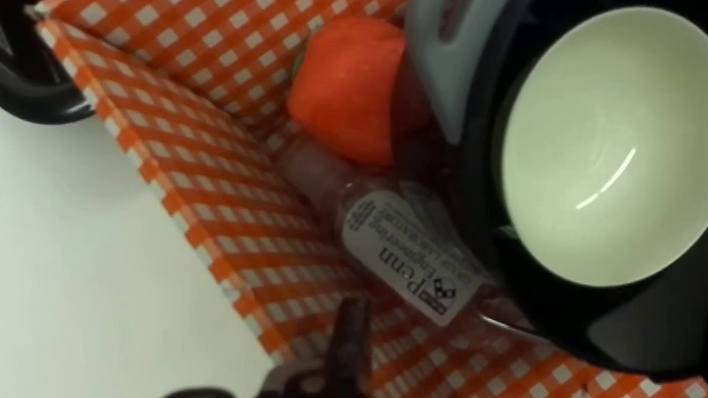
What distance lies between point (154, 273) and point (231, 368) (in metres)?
0.050

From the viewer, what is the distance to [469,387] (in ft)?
0.771

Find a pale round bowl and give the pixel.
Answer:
[619, 152]

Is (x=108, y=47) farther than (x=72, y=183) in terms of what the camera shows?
No

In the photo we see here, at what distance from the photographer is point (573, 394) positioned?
228 mm

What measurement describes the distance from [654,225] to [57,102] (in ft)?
0.702

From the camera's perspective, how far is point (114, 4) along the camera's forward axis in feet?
0.603

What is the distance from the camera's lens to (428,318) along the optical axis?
238 millimetres

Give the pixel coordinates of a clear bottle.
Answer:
(410, 252)

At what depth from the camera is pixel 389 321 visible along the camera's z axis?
0.759 ft

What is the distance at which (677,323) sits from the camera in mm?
162

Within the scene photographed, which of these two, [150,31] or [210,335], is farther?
[210,335]

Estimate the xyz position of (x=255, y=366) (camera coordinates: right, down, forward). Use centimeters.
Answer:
(-3.8, 6.6, 25.1)

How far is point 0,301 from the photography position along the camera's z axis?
10.82 inches

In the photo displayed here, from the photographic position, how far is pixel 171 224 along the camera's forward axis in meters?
0.270

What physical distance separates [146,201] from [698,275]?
209 millimetres

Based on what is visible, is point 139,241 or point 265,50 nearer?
point 265,50

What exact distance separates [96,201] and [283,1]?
122 millimetres

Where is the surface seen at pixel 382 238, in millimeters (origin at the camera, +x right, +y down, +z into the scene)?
(11, 15, 237)
